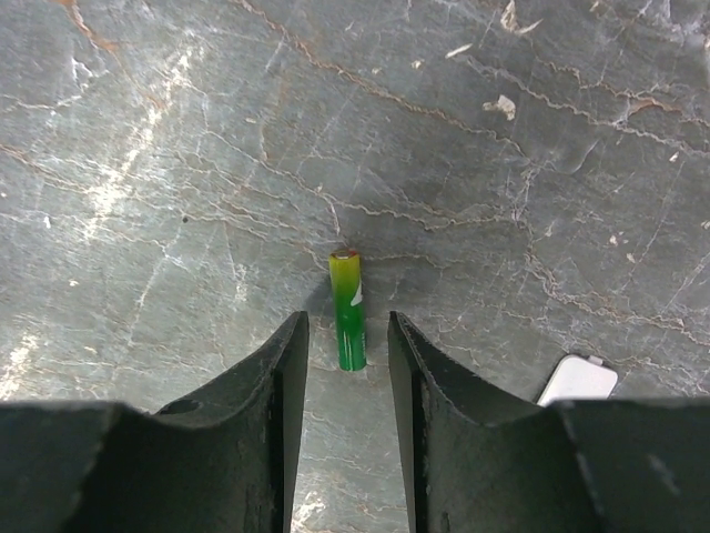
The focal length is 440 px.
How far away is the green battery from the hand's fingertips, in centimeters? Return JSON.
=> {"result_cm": 1.4}
